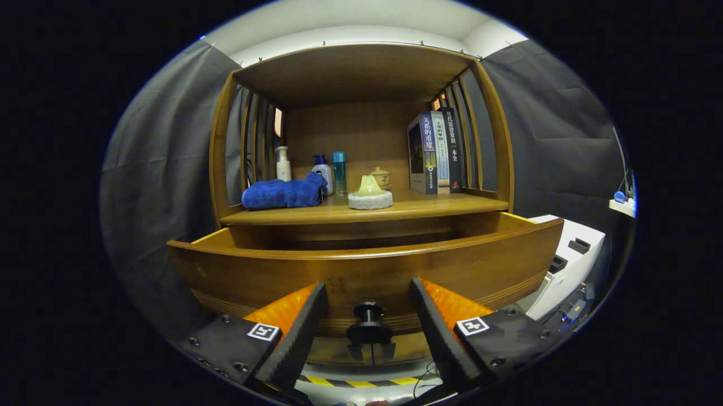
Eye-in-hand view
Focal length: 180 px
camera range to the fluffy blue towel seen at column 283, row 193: 35.0 cm
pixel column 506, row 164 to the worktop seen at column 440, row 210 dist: 17.5 cm
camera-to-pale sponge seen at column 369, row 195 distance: 31.0 cm
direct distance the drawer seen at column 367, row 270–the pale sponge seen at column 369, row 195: 18.7 cm
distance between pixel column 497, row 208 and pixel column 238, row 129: 142.7 cm
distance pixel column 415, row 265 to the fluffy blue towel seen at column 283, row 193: 31.0 cm
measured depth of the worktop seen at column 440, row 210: 27.2 cm
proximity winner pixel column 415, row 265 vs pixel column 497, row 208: pixel column 415, row 265
